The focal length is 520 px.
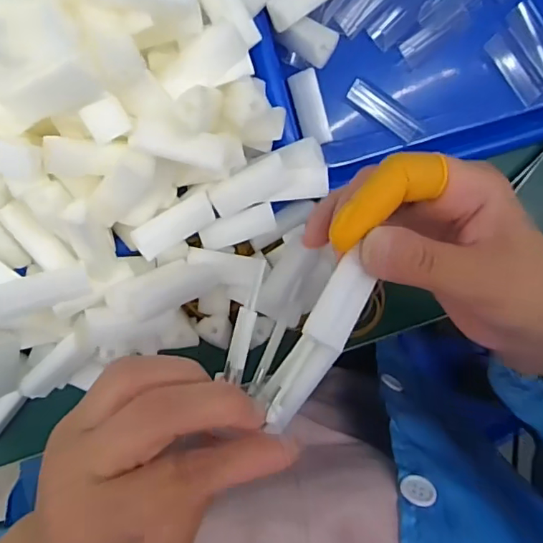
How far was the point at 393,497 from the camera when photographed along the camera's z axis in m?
0.292

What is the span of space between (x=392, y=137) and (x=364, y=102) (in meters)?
0.030

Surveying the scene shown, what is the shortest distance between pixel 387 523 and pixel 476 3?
32.9cm

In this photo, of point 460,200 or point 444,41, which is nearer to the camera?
point 460,200

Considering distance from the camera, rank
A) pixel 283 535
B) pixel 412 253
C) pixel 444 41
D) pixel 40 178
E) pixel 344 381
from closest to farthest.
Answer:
pixel 412 253, pixel 40 178, pixel 283 535, pixel 444 41, pixel 344 381

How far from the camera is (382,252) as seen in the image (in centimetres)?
20.4

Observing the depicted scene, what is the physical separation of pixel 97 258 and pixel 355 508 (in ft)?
0.647

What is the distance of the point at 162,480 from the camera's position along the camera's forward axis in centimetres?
17.9

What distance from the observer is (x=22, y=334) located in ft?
0.971

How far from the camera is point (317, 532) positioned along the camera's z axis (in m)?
0.278

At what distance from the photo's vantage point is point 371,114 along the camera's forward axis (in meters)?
0.344

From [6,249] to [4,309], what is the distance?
3.4 centimetres

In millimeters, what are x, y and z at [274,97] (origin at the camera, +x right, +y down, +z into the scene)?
(2, -105, 309)

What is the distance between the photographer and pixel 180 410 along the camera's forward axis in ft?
0.601

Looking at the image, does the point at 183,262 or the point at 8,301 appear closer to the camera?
the point at 8,301

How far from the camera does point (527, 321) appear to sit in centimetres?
21.8

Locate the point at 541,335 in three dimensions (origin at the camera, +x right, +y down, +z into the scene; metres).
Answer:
(0.117, 0.028, 0.222)

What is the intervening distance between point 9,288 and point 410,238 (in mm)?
194

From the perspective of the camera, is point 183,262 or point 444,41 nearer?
point 183,262

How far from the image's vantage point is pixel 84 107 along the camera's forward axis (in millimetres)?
233

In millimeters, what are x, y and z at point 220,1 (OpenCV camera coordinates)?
(-27, -142, 272)

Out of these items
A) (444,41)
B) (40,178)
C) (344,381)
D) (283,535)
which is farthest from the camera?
(344,381)
